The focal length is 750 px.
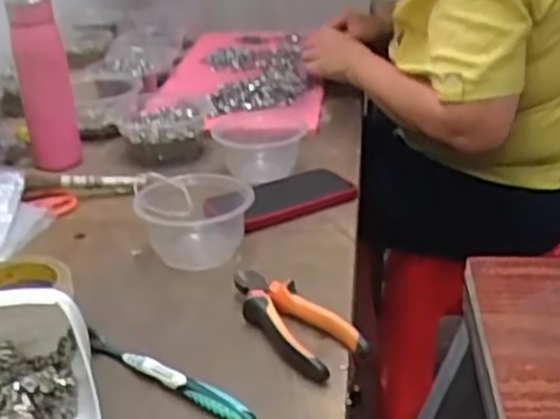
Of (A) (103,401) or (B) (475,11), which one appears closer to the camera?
(A) (103,401)

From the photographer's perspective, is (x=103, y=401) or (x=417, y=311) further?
(x=417, y=311)

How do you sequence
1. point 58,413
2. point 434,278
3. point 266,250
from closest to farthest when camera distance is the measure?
point 58,413 → point 266,250 → point 434,278

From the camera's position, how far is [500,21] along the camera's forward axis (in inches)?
38.84

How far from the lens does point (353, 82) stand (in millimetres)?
1177

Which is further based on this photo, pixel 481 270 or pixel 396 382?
pixel 396 382

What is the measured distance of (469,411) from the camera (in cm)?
84.6

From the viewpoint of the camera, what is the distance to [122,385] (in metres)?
0.577

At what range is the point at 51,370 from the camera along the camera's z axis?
0.554 metres

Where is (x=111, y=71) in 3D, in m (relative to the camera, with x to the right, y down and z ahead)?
(-0.269, -0.221, 1.189)

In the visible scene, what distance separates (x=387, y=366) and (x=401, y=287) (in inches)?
6.10

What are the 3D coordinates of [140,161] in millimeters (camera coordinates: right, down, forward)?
(-179, -62, 956)

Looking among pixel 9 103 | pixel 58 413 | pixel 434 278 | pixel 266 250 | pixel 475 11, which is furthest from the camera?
pixel 434 278

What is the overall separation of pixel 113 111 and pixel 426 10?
473 mm

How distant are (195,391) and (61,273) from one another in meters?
0.219

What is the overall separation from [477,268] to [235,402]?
1.126 feet

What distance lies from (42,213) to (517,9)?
26.04 inches

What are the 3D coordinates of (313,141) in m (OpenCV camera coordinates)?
(0.044, -0.091, 0.989)

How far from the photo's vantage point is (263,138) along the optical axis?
1054mm

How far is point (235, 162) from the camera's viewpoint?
936 millimetres

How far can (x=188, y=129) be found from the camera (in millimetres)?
953

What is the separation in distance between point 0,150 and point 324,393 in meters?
0.585

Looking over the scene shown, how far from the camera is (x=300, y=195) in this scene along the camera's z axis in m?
0.921
